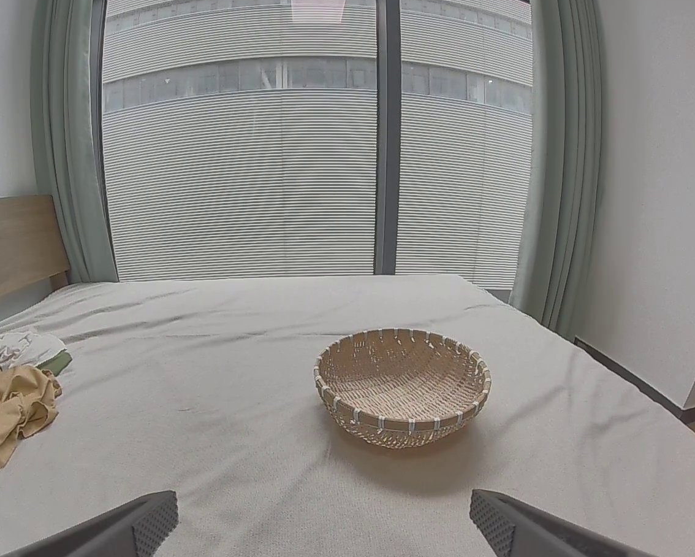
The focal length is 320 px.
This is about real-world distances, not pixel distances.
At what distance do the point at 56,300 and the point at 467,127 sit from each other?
6.627 feet

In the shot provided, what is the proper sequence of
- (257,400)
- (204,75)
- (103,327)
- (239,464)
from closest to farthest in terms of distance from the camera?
(239,464) → (257,400) → (103,327) → (204,75)

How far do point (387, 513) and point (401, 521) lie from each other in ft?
0.061

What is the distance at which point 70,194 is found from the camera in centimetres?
119.0

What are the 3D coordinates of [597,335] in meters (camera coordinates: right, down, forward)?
(1.330, 0.244, 1.423)

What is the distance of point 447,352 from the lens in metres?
0.562

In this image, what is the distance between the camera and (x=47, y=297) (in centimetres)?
107.0

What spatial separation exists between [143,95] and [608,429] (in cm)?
206.4

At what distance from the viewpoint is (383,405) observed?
1.673 ft

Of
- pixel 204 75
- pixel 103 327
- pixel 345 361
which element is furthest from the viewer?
pixel 204 75

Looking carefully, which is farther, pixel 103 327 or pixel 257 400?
pixel 103 327

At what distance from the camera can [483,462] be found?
0.366 meters

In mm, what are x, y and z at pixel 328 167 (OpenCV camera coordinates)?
(-88, -537, 1527)

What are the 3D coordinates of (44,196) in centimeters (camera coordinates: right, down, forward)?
(-143.1, -46.5, 113.5)

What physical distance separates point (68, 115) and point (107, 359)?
1.291 m

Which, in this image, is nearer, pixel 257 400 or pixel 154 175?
pixel 257 400

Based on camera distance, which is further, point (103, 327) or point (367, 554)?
point (103, 327)

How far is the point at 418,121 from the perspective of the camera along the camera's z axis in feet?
4.684

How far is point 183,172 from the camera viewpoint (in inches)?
55.94

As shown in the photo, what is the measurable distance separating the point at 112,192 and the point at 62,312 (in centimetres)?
76.4

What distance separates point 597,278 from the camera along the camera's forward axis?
1442mm

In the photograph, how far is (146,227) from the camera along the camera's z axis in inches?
56.35

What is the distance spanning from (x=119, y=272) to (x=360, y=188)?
4.326 feet
